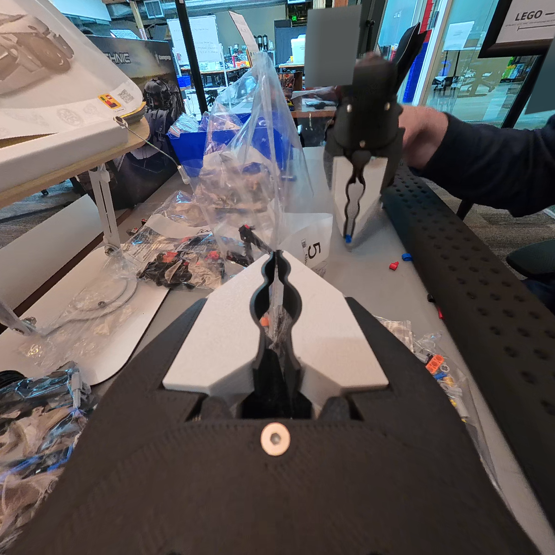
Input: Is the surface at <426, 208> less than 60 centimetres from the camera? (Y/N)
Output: Y
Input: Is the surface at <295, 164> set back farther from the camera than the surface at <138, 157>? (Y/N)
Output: N
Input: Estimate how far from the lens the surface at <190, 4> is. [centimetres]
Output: 482.8 centimetres
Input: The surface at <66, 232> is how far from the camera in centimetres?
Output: 44.0 centimetres
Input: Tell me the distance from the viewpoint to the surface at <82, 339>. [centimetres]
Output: 25.5 centimetres
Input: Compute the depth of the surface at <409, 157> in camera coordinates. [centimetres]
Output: 35.8 centimetres
